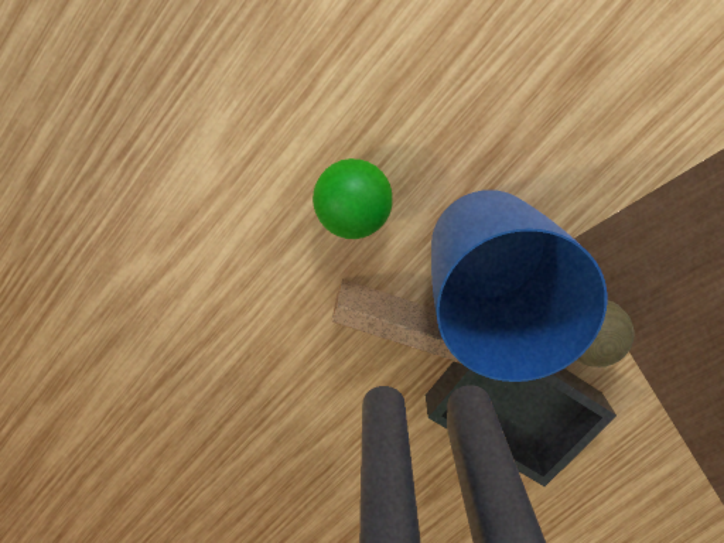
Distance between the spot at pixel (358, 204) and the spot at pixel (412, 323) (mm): 77
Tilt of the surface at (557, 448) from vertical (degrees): 1
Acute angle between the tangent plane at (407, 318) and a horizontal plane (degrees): 90
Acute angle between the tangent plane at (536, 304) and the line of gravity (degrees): 3
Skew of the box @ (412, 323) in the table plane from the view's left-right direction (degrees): 19
